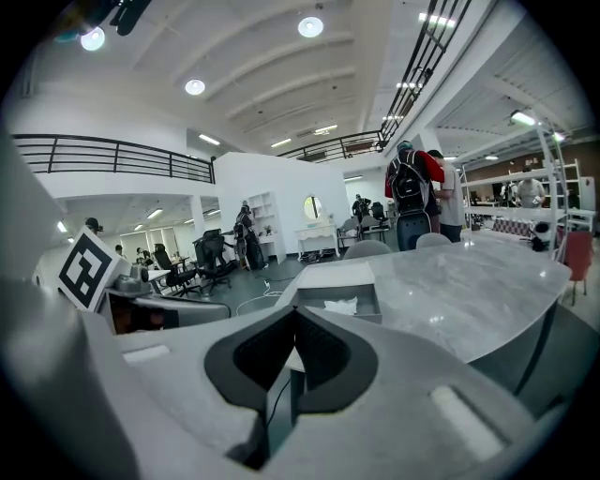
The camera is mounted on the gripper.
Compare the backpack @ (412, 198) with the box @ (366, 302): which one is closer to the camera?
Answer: the box
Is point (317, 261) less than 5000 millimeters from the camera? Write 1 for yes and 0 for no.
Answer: 1
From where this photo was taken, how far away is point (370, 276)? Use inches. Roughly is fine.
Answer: about 16 inches
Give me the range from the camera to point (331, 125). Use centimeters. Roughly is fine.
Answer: about 613 centimeters
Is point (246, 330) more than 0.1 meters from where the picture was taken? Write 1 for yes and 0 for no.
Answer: 0
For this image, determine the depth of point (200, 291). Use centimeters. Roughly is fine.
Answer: about 240 centimeters
